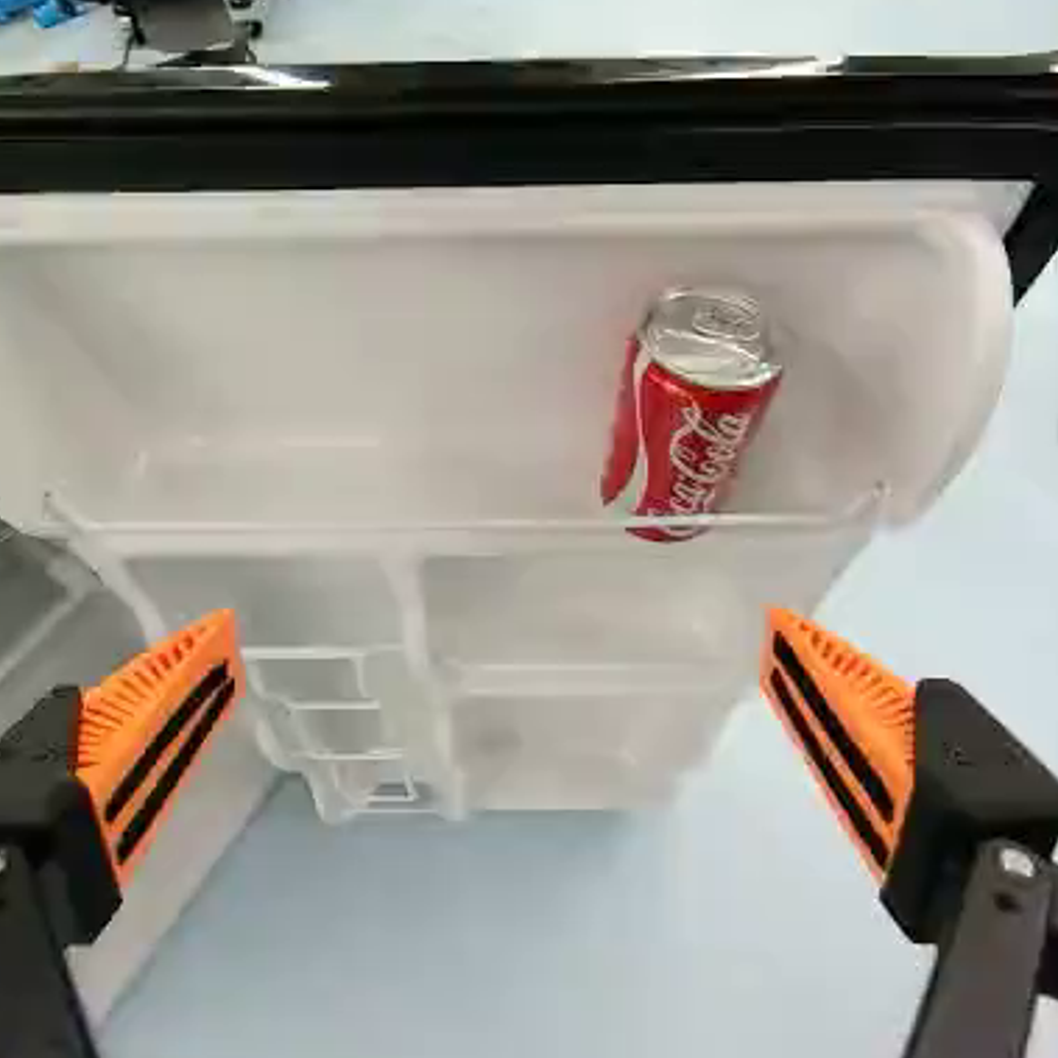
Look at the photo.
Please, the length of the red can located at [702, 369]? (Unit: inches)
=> It's about 3.7 inches long.
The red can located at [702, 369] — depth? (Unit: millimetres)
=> 229 millimetres, roughly.
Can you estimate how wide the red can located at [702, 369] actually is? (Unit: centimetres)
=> 5.1 centimetres, roughly.
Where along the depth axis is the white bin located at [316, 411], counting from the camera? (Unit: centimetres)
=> Its depth is about 31.9 centimetres.
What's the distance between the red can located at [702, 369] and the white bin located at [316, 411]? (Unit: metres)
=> It comes to 0.181 metres.
